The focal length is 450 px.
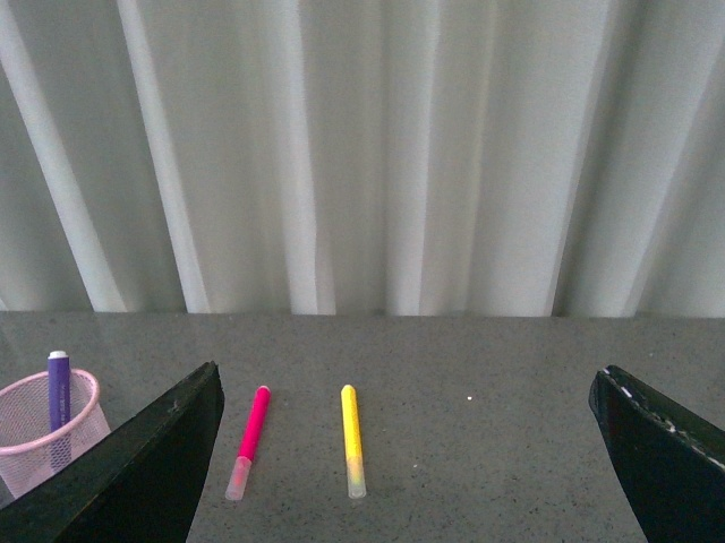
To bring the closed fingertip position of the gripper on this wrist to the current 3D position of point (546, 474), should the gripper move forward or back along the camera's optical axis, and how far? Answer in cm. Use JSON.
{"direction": "forward", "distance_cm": 31.3}

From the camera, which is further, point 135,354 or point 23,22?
point 135,354

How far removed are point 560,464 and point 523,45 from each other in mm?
439

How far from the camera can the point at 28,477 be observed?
13.41 inches

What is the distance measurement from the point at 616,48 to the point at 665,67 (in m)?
0.057

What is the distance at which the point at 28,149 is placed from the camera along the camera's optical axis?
0.575 metres

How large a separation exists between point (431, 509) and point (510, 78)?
464 mm

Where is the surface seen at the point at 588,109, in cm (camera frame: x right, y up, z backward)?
(24.9, 18.6, -49.3)

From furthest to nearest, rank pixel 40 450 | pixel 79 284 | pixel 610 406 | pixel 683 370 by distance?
pixel 79 284 → pixel 683 370 → pixel 40 450 → pixel 610 406

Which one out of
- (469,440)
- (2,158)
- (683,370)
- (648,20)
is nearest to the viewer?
(469,440)

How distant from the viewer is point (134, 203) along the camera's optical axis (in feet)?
2.048

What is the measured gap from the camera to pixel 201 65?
1.680ft

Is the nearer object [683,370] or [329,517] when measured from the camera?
[329,517]

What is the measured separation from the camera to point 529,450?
1.438 ft

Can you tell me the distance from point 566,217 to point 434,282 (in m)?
0.190

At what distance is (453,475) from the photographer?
41.5cm

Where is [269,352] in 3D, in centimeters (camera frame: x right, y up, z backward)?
(-12.1, -9.7, -58.3)

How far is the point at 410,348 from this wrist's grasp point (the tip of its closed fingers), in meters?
0.491

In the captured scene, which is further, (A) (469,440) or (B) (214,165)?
(B) (214,165)

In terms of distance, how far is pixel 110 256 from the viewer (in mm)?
617

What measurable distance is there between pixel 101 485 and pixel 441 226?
555mm

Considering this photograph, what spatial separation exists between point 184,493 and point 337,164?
0.525 metres

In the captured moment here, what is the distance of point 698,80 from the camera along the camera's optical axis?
0.473 meters

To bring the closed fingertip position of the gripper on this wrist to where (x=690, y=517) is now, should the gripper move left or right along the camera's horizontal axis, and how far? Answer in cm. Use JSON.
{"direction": "right", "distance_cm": 4.6}

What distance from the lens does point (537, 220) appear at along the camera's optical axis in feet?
1.915

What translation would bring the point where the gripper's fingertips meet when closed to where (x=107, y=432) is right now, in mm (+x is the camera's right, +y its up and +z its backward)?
(-235, -116, -296)

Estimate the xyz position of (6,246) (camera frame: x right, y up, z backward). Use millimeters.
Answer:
(-511, 45, -640)
